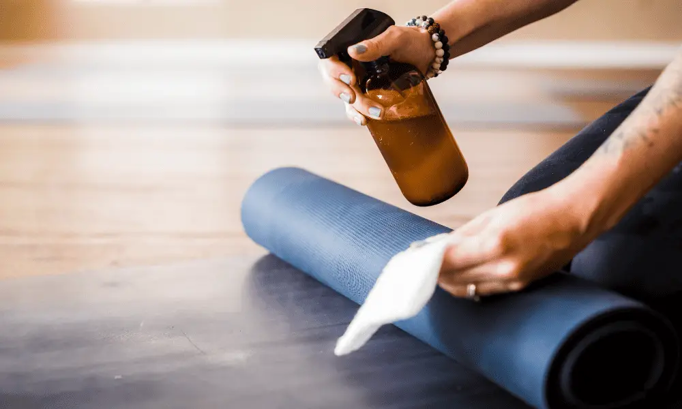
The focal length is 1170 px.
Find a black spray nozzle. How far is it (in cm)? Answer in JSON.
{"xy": [353, 32], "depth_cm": 120.1}
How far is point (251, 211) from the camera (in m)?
1.522
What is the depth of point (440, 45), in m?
1.357
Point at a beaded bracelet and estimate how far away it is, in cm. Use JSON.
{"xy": [437, 43], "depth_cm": 135.4}
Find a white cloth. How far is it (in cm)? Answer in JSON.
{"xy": [397, 292], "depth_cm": 103.1}
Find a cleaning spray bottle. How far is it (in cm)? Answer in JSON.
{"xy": [402, 116], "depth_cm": 122.2}
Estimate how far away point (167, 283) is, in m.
1.380
